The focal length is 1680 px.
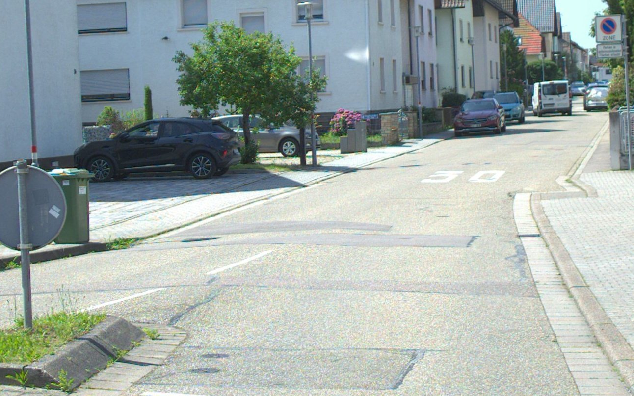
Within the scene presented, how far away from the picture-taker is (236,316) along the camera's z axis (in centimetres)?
1440

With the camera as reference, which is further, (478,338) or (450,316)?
(450,316)

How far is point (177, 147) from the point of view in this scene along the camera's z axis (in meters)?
41.2

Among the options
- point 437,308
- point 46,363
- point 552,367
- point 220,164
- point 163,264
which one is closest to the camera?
point 46,363

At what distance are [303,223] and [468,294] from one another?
1074cm

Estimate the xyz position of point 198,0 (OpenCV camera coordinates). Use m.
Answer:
(-4.87, -8.07, 68.99)

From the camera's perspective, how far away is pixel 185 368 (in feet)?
38.4

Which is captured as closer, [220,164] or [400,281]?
[400,281]

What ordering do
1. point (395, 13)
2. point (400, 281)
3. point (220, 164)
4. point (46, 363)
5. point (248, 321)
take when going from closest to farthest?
point (46, 363)
point (248, 321)
point (400, 281)
point (220, 164)
point (395, 13)

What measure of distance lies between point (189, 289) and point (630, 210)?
12.3 meters

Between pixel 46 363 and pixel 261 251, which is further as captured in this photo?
pixel 261 251

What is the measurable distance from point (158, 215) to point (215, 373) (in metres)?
19.2

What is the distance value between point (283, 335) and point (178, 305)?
2.07 meters

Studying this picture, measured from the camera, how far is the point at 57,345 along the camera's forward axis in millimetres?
11483

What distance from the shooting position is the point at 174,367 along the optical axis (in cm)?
1182

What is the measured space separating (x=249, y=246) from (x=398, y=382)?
11.8m

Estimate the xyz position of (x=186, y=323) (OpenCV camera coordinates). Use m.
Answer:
(-1.08, 1.02, 13.87)

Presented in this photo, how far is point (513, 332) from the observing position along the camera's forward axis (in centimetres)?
1342

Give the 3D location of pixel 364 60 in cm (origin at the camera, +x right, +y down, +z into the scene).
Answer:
(191, -549, 6768)

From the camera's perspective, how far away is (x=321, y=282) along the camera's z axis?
17089 millimetres

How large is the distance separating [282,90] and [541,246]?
2333 centimetres

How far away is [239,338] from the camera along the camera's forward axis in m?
13.1

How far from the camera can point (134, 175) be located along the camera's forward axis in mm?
43259
